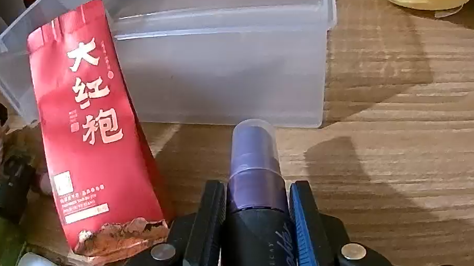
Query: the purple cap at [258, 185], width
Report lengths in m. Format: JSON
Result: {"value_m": 0.018}
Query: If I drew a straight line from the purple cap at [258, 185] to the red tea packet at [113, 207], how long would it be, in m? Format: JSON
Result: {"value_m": 0.072}
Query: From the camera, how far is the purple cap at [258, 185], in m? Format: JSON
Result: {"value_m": 0.110}
